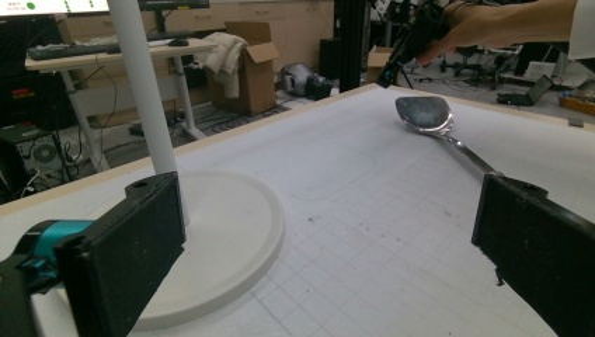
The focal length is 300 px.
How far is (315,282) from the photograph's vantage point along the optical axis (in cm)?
24.2

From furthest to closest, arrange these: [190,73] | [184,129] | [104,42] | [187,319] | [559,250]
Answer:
1. [190,73]
2. [184,129]
3. [104,42]
4. [187,319]
5. [559,250]

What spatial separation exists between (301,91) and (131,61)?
8.395 ft

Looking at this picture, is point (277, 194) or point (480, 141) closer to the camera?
point (277, 194)

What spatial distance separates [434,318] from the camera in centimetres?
21.4

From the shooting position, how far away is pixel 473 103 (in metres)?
0.65

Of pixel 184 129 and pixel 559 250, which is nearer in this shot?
pixel 559 250

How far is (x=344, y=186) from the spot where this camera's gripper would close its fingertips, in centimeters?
26.0

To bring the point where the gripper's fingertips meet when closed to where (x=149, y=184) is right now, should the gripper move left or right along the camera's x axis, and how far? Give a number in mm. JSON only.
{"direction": "left", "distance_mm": 51}

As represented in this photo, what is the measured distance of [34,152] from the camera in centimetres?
129.6

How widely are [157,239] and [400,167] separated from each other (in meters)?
0.37

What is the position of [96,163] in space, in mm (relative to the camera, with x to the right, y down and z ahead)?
(-1098, -19, 1654)

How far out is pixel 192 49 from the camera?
1.48 m

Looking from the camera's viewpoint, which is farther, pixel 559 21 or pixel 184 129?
pixel 184 129

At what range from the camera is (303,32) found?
10.843 feet

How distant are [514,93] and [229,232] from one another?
345.2 cm

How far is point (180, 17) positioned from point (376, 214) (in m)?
2.57

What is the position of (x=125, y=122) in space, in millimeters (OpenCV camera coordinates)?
(-1342, -347, 2374)

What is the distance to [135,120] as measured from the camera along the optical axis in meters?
2.41

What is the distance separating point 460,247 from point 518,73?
150.04 inches

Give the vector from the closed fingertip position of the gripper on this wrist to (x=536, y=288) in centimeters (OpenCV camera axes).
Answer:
(4.5, 2.1, -4.3)

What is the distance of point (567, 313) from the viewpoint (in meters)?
0.06

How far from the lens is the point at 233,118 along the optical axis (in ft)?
7.86

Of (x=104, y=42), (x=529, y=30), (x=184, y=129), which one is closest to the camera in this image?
(x=529, y=30)

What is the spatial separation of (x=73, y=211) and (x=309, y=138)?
0.33 meters

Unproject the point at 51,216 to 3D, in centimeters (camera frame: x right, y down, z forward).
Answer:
(-27.1, 5.5, 33.2)

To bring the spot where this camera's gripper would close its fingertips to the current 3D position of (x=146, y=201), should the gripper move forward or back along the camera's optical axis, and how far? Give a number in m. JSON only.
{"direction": "back", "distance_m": 0.039}
